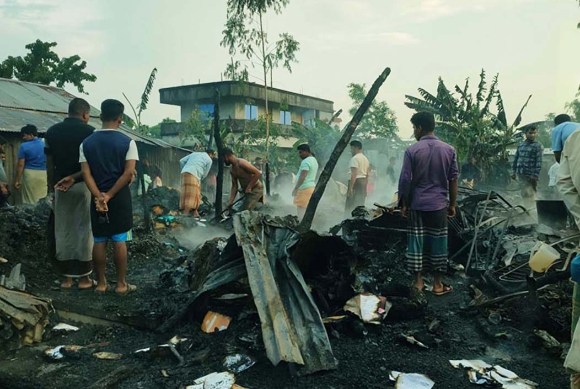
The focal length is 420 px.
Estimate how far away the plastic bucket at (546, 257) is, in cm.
371.1
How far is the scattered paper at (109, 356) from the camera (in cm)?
305.9
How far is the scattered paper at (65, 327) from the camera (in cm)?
349.5
